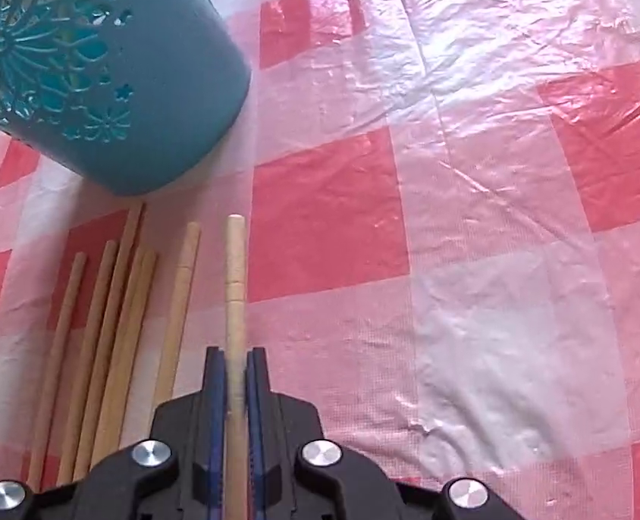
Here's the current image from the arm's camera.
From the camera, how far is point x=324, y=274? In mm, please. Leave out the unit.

146

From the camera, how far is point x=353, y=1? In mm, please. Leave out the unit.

195

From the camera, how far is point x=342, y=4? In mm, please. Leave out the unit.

198

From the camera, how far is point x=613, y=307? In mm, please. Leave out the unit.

104

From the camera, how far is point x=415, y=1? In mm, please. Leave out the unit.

179

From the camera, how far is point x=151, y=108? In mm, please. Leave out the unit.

161

